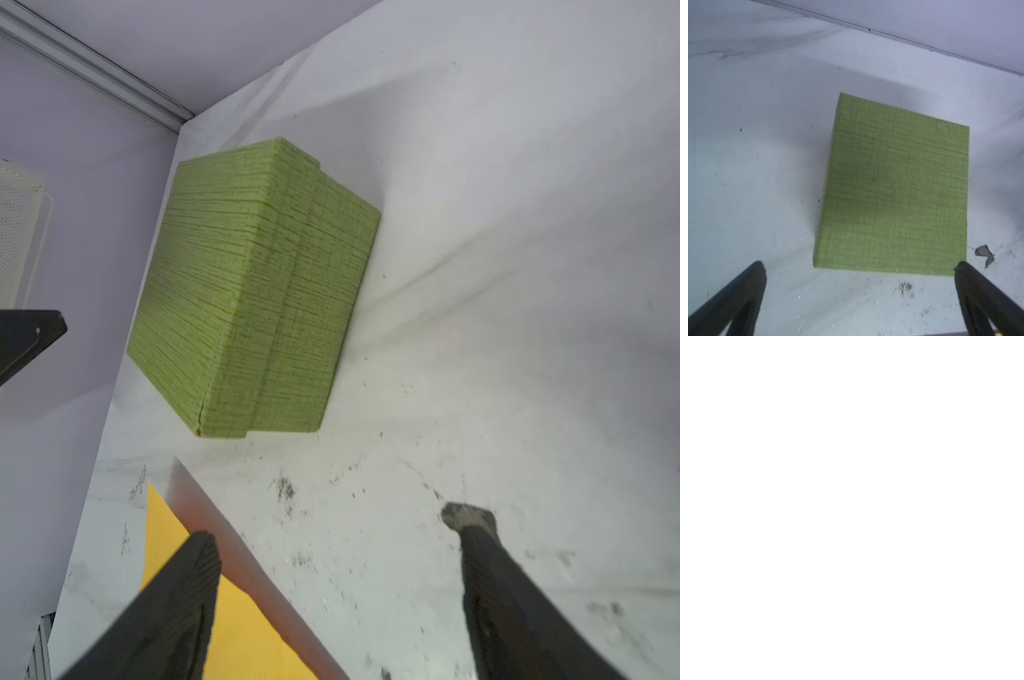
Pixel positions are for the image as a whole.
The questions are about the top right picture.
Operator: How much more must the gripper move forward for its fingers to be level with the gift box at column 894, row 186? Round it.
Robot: 7 centimeters
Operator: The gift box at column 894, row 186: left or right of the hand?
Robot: Right
